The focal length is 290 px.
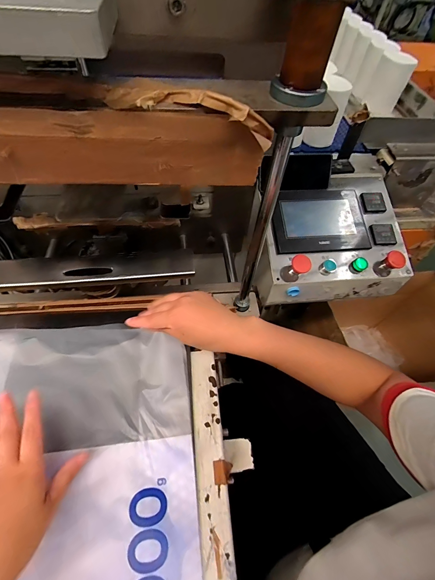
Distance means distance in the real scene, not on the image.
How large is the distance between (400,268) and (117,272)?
0.569m

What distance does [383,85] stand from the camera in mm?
824

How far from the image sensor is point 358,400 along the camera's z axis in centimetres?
38.4

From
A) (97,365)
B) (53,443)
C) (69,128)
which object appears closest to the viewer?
(69,128)

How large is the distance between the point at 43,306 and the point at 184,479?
387 mm

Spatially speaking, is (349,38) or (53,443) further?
(349,38)

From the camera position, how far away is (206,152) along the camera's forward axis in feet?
0.939

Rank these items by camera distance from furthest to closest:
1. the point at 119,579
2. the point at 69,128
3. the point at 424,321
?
the point at 424,321, the point at 119,579, the point at 69,128

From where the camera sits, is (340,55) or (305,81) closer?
(305,81)

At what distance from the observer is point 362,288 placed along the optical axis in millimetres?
646

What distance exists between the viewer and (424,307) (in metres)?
1.145

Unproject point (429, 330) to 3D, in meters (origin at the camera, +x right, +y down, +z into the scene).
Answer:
(0.842, 0.161, 1.148)

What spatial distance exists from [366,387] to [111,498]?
332 millimetres

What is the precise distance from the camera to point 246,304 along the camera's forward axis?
59.9cm

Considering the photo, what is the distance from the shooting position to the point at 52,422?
1.184 feet

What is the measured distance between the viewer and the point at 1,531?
0.246 meters

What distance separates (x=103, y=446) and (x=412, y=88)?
112.4 centimetres

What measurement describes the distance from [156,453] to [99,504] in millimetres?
74

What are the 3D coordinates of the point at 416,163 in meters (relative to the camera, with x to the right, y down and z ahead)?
(0.509, -0.323, 0.735)

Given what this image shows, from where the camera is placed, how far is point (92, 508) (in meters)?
0.314

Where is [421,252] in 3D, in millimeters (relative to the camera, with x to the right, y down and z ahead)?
(709, -131, 1004)

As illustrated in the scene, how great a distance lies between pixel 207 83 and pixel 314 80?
100 millimetres
